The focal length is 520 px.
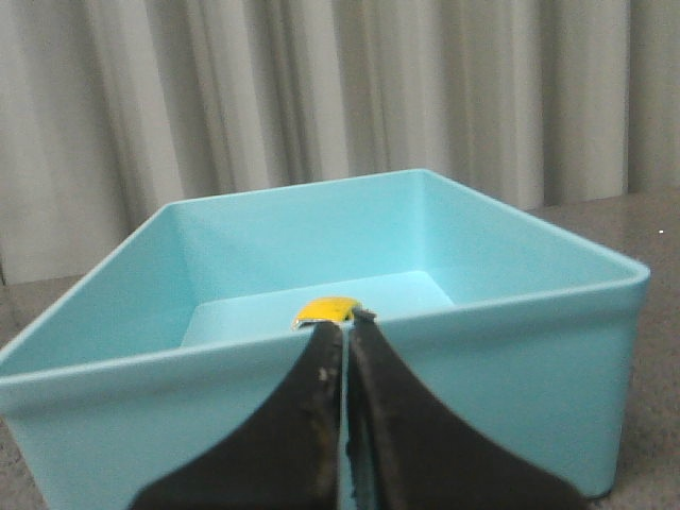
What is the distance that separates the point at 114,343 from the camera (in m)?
0.273

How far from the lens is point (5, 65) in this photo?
0.573 m

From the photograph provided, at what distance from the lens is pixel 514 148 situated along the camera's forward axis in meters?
0.682

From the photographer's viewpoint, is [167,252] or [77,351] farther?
[167,252]

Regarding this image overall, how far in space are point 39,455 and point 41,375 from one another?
0.029 m

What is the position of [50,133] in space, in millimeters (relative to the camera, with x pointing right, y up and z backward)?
(-328, 113, -598)

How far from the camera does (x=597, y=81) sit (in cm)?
67.3

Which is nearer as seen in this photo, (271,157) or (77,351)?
(77,351)

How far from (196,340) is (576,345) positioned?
286 mm

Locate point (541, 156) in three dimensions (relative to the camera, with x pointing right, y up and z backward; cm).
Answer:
(26.0, 10.0, -68.2)

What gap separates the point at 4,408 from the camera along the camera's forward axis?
16.9 cm

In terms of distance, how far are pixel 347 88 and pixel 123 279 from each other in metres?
0.405

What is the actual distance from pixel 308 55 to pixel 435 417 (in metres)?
0.601

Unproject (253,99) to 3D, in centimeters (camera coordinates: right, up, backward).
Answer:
(-10.2, 15.7, -61.2)

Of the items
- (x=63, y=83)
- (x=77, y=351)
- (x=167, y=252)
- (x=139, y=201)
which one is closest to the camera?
(x=77, y=351)

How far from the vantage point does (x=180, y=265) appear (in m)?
0.430

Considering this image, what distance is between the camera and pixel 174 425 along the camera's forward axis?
0.581 feet

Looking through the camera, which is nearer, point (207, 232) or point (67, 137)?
point (207, 232)

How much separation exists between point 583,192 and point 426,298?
0.406 metres

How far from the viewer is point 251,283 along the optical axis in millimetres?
474

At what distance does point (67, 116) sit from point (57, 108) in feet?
0.039

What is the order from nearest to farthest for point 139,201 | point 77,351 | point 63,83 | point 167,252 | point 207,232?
1. point 77,351
2. point 167,252
3. point 207,232
4. point 63,83
5. point 139,201

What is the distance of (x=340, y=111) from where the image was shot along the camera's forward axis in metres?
0.631
